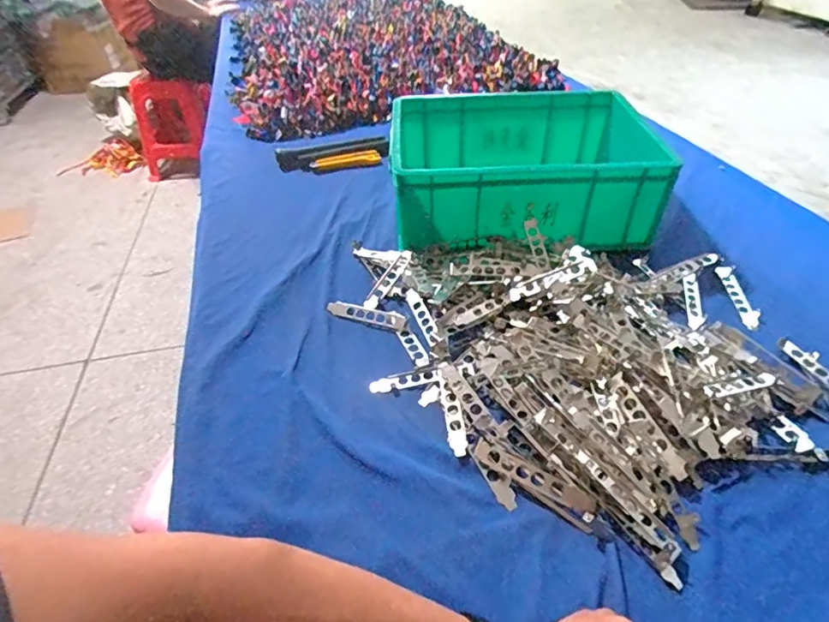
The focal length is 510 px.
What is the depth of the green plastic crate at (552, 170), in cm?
85.4
